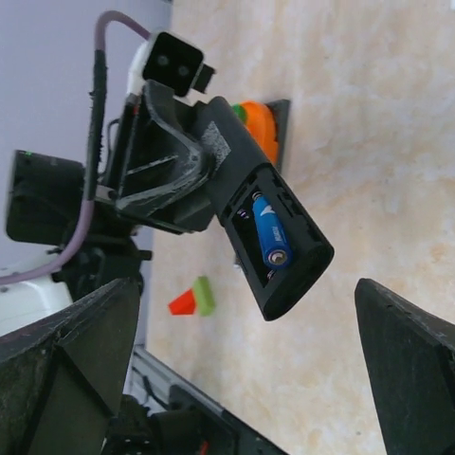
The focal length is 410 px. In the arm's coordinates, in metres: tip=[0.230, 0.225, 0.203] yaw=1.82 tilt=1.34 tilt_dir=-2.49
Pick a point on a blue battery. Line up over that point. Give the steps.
Blue battery: at (276, 250)
Where the gripper would land: (270, 288)
Error right in the picture ~ 0.007 m
Error up in the picture ~ 0.013 m
Picture right, in the arm's axes = (cos(yaw), sin(yaw)) = (cos(1.82), sin(1.82)) = (-0.247, 0.969)
Picture up, in the arm's axes = (-sin(yaw), cos(yaw)) = (-0.969, -0.247)
Move = error right * picture right + error up * picture up = 0.007 * (-0.247, 0.969) + 0.013 * (-0.969, -0.247) = (-0.014, 0.004) m
Goal = tip + move = (0.230, 0.225) + (-0.014, 0.004) = (0.216, 0.229) m
Distance to move = sqrt((-0.014)**2 + 0.004**2) = 0.015 m
Lined up before the move (within 0.02 m)? 0.015 < 0.02, so yes
